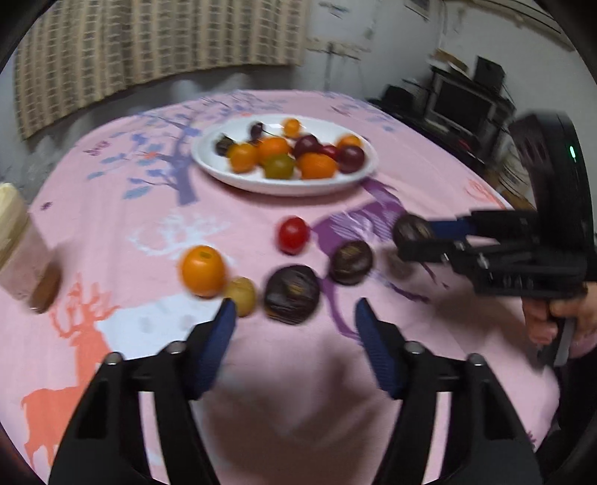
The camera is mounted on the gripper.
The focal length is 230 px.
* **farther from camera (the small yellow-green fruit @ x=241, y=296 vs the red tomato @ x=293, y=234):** The red tomato
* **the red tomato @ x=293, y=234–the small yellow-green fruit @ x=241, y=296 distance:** 6.8 cm
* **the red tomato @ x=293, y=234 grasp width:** 2.9 cm
